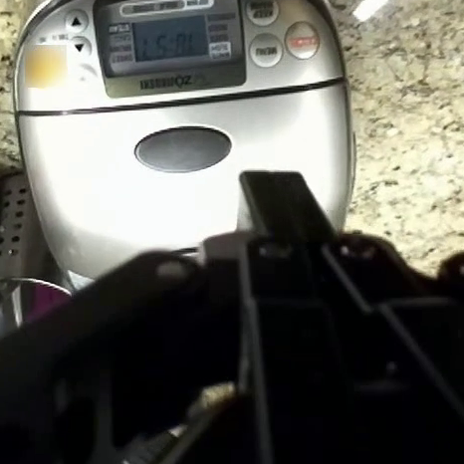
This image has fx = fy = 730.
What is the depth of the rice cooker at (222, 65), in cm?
44.6
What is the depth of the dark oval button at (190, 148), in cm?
44.6
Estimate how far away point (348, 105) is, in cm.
47.1
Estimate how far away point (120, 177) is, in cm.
45.7
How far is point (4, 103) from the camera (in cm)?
67.8
